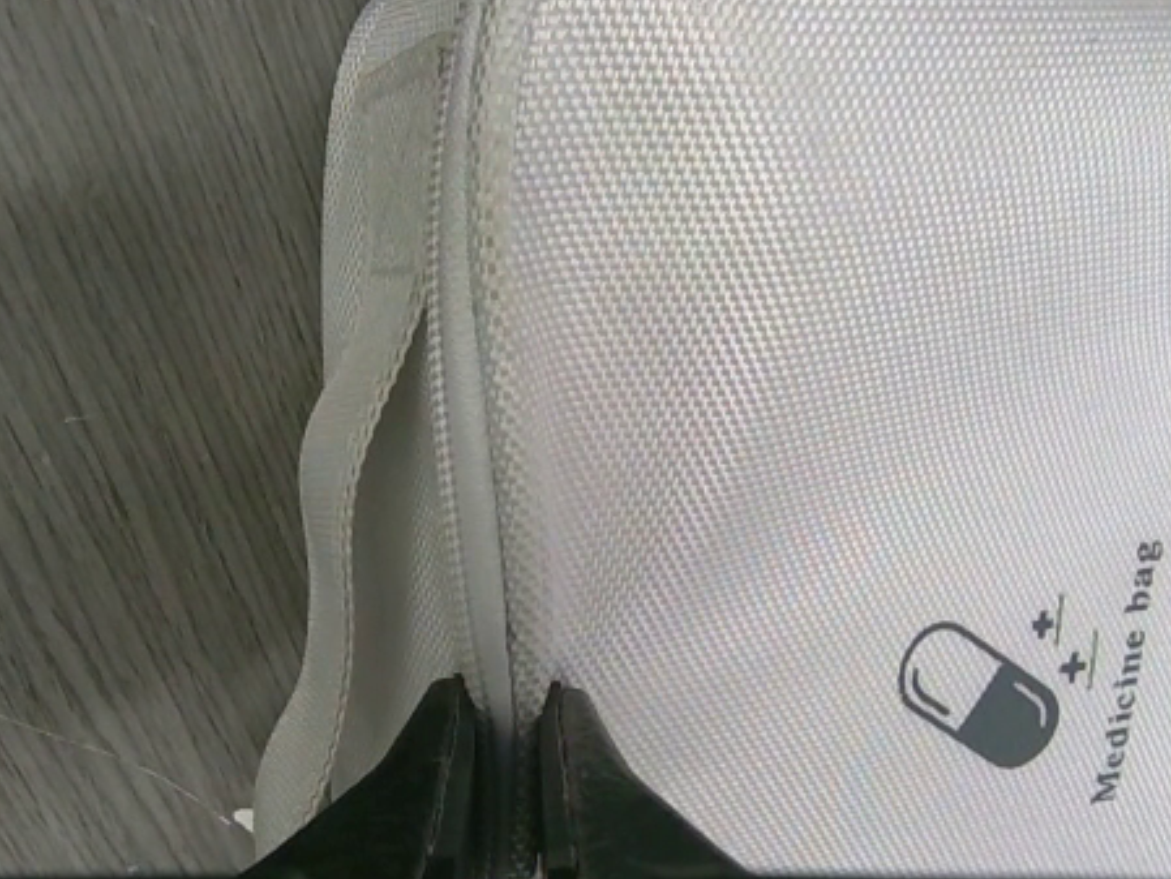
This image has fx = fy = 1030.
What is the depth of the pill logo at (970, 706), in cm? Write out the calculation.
Physical size ≈ 1.6 cm
Edges: (950, 735), (1004, 658)
Size in the image = √((1004 - 950)² + (735 - 658)²) = 94 px
Depth = focal length · physical size / size in the image = 1030 · 1.6 / 94 = 17.5 cm
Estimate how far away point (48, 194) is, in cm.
17.0
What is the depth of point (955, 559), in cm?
16.5
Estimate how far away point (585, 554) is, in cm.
13.7
